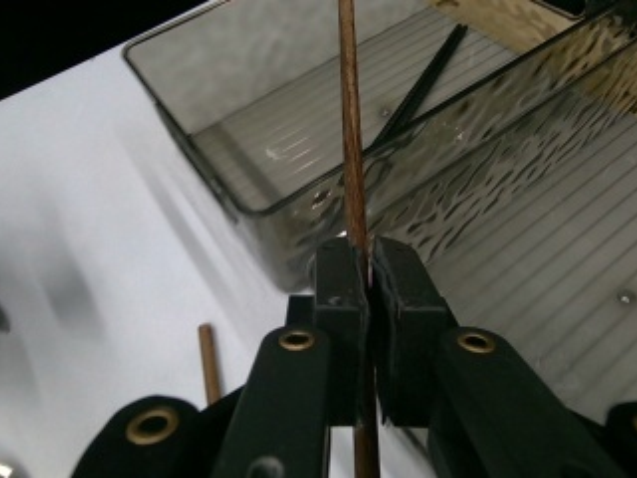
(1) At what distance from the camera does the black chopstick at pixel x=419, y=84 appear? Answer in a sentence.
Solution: The black chopstick at pixel x=419, y=84 sits 29.9 centimetres from the camera.
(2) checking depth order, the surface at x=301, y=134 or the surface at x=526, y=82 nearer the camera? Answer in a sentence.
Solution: Of the surface at x=301, y=134 and the surface at x=526, y=82, nearest the camera position is the surface at x=526, y=82.
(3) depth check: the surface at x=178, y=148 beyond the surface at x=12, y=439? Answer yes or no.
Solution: yes
